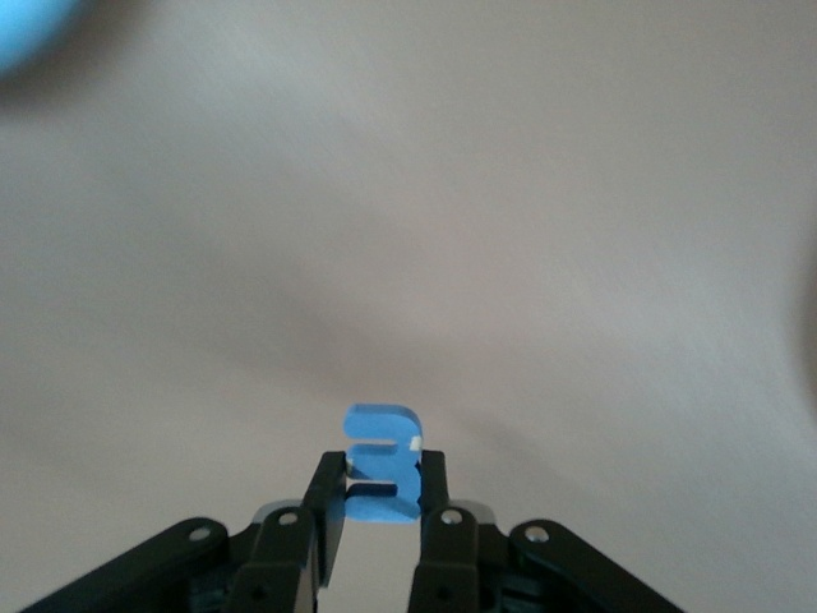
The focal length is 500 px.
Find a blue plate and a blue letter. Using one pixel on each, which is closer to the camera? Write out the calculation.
Blue plate: pixel (27, 27), depth ≈ 20.4 cm
Blue letter: pixel (384, 476), depth ≈ 14.6 cm
Depths: 14.6 < 20.4
Answer: blue letter
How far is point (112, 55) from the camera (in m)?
0.221
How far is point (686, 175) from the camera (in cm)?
20.3
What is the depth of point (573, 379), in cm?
22.0
